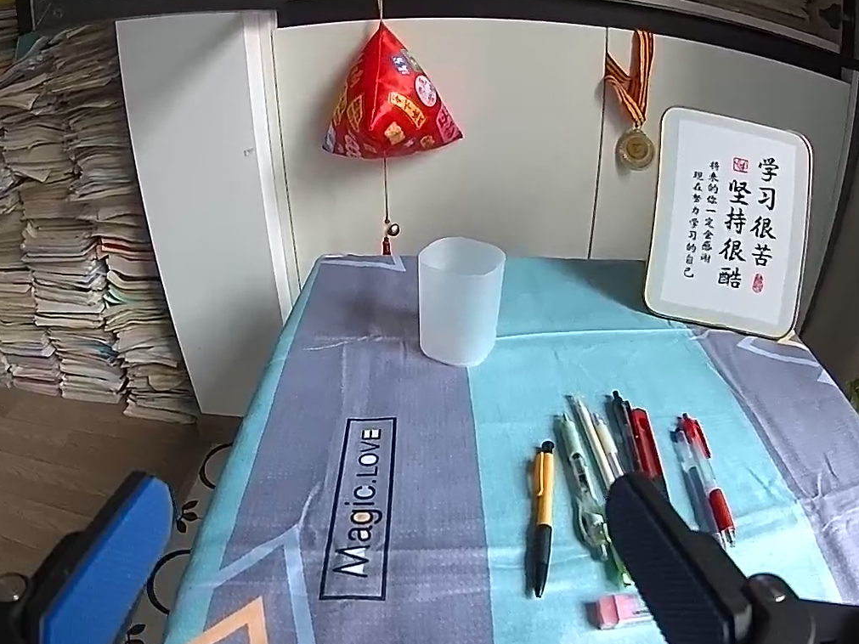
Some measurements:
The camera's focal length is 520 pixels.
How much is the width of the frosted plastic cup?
7.0 cm
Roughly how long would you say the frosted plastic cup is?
11.5 cm
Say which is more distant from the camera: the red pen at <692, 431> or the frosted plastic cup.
The frosted plastic cup
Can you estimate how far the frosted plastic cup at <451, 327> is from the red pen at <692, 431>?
22.5 cm
